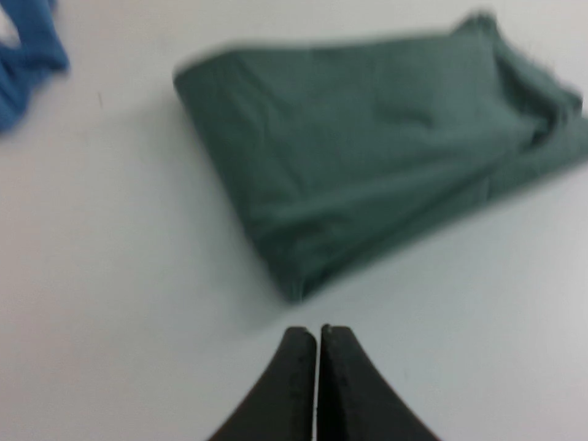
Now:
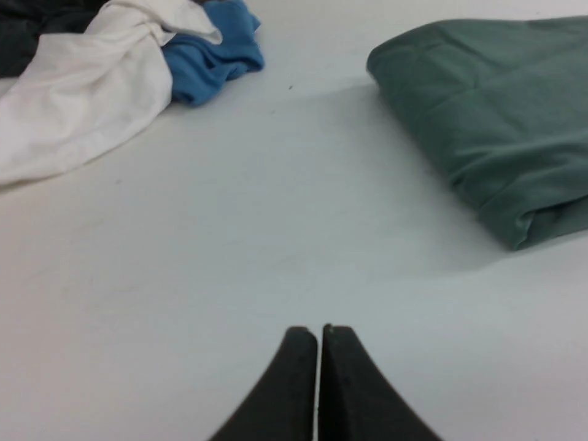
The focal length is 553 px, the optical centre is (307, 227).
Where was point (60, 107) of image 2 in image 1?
out of view
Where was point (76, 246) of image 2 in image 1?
out of view
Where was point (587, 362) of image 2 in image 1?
hidden
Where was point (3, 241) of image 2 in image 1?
out of view
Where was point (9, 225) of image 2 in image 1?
out of view
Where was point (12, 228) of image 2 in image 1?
out of view
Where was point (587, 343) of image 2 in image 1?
hidden
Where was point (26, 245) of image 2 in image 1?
out of view
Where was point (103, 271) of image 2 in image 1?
out of view
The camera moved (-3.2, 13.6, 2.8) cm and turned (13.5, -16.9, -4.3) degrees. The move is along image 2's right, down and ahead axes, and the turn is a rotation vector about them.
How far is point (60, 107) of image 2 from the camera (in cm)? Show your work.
Match in image 1: out of view, so can't triangulate
Estimated depth: about 45.6 cm
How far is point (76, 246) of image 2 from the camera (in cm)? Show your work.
Match in image 1: out of view, so can't triangulate
Estimated depth: about 41.7 cm
